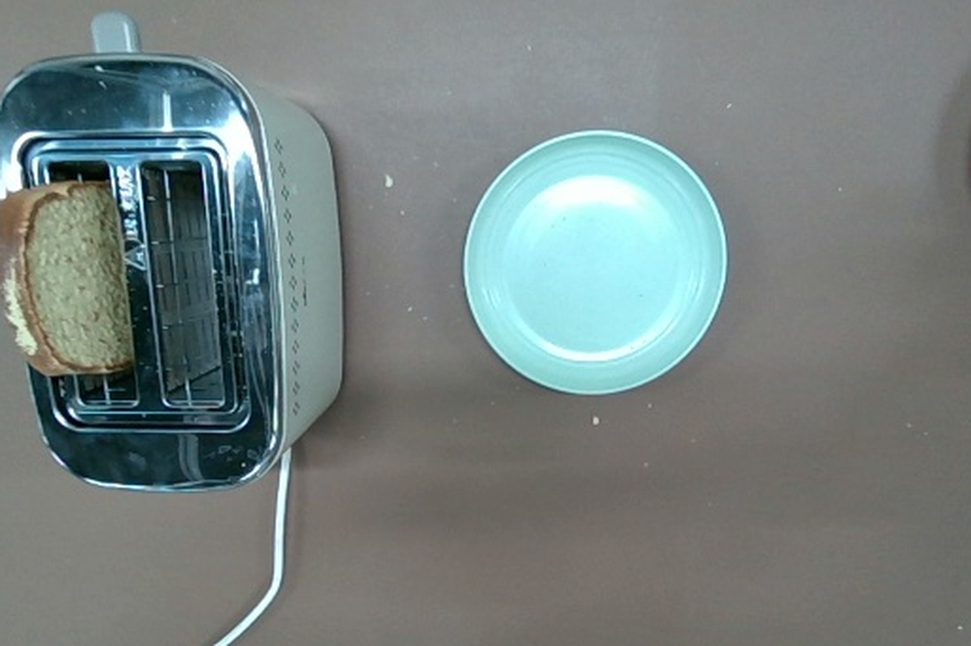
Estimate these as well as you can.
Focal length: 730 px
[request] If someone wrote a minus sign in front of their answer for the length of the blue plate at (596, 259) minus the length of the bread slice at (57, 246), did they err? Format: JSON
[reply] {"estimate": "yes"}
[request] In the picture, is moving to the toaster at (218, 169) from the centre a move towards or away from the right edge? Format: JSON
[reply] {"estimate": "away from"}
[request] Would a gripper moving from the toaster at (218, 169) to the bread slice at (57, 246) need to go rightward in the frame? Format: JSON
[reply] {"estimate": "no"}
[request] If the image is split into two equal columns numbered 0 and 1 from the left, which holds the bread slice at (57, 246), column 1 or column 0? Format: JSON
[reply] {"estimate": "column 0"}
